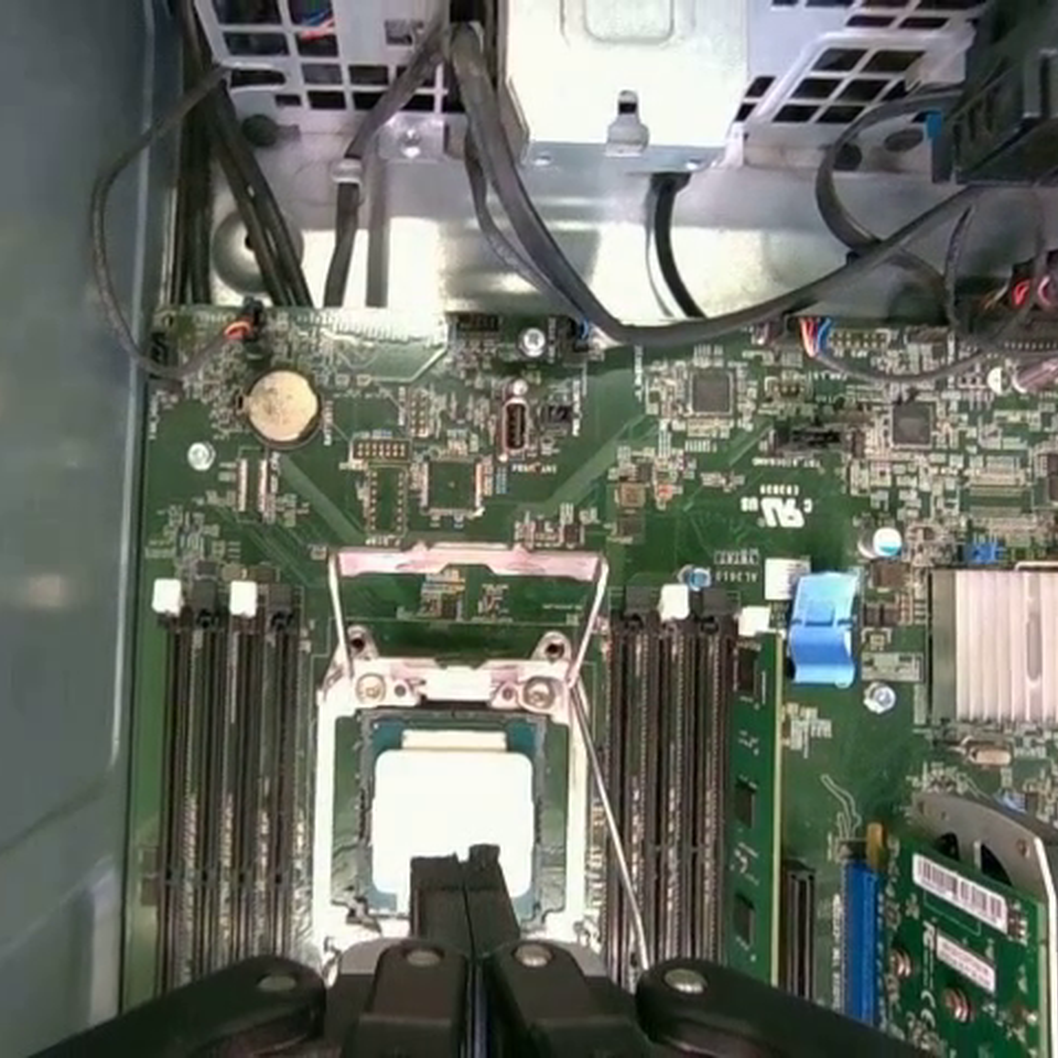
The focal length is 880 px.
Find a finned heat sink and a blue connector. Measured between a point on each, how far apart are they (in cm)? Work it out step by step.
Finned heat sink: pixel (1028, 644), depth ~ 23.7 cm
Blue connector: pixel (825, 624), depth ~ 24.3 cm
Gap in the image plane ~ 5.4 cm
Depth gap = 24.3 - 23.7 = 0.6 cm
Straight-line distance = sqrt(gap in the image plane**2 + depth gap**2) = sqrt(5.4**2 + 0.6**2) = 5.4 cm
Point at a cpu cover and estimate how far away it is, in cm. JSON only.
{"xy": [556, 691], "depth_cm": 24.1}
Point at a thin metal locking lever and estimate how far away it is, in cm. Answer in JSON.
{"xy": [611, 827], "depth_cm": 23.5}
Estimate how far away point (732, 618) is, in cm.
23.9
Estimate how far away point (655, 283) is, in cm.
26.6
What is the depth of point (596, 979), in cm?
10.5
